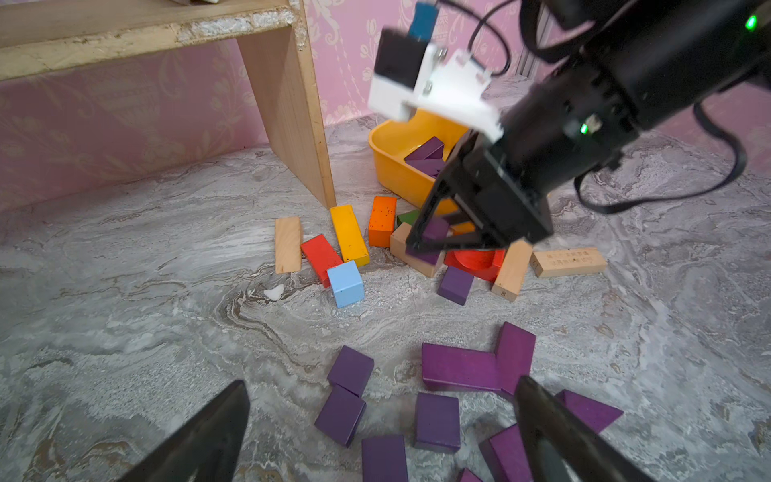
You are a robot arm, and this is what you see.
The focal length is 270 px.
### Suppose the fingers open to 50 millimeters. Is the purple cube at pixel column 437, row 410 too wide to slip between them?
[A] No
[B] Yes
A

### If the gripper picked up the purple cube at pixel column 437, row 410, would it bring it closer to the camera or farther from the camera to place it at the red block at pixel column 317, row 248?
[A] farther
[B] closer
A

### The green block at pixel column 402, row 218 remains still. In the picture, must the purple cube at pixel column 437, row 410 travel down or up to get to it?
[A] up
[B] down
A

